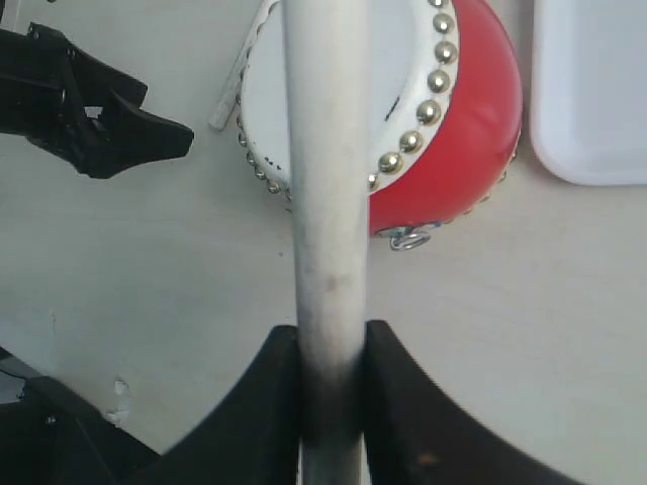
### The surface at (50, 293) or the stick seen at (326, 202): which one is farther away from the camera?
Of the surface at (50, 293) and the stick seen at (326, 202), the one with the larger depth is the surface at (50, 293).

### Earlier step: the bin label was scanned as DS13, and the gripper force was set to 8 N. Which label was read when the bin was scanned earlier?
DS13

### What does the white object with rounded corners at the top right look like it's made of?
It looks like it is made of smooth white plastic.

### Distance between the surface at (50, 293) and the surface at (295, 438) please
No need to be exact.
The actual distance between the surface at (50, 293) and the surface at (295, 438) is close to 56 centimeters.

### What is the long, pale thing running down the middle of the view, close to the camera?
A white rod or stick

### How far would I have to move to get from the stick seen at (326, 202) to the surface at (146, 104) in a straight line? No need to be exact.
The stick seen at (326, 202) and the surface at (146, 104) sit about 47 centimeters from each other.

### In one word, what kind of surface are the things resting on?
Tabletop

